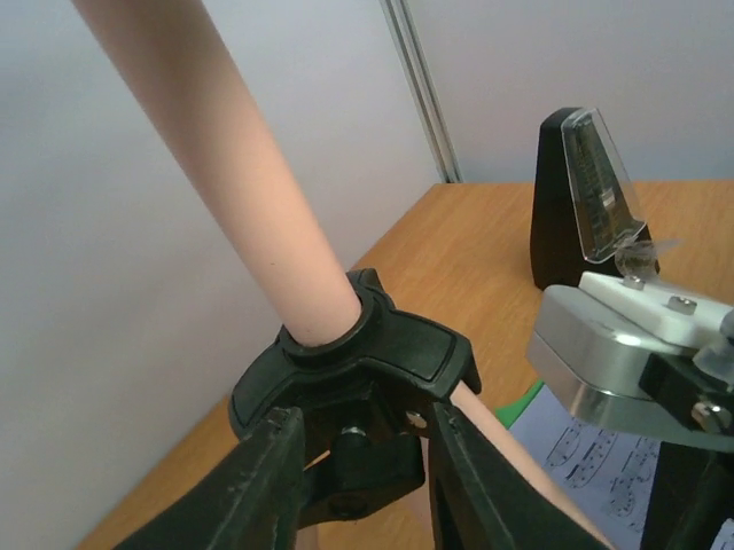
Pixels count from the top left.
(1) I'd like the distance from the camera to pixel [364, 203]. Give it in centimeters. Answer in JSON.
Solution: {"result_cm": 74.5}
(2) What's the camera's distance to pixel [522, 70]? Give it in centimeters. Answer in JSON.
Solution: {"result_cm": 66.9}
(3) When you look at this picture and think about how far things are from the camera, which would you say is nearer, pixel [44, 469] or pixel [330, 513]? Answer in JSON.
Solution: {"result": "pixel [330, 513]"}
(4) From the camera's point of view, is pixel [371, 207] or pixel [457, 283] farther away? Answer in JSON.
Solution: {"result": "pixel [371, 207]"}
